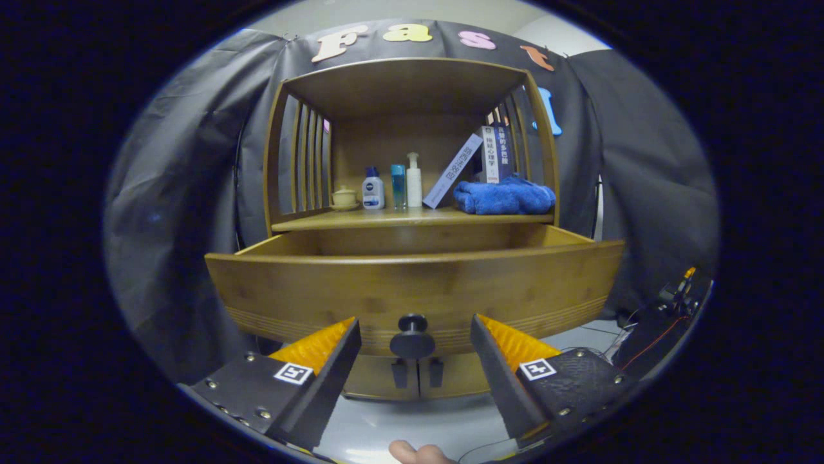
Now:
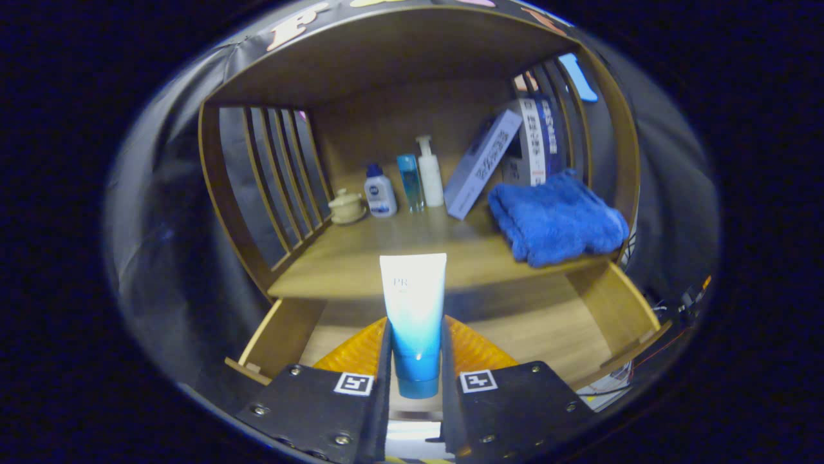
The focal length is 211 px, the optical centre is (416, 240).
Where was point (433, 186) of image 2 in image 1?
[415, 191]
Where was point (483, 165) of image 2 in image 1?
[452, 170]
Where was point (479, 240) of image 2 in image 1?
[444, 212]
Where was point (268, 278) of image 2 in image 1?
[277, 219]
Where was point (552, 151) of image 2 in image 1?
[504, 162]
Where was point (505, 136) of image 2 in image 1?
[469, 151]
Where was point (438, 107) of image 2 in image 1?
[427, 137]
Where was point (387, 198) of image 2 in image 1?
[378, 194]
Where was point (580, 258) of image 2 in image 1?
[517, 212]
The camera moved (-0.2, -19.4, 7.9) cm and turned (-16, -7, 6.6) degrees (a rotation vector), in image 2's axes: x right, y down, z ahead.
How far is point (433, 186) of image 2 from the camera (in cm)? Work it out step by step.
Same point in image 1: (415, 191)
Lens distortion: too large to triangulate
Depth ≈ 45.6 cm
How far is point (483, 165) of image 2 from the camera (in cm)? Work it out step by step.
Same point in image 1: (452, 170)
Lens distortion: too large to triangulate
Depth ≈ 32.1 cm
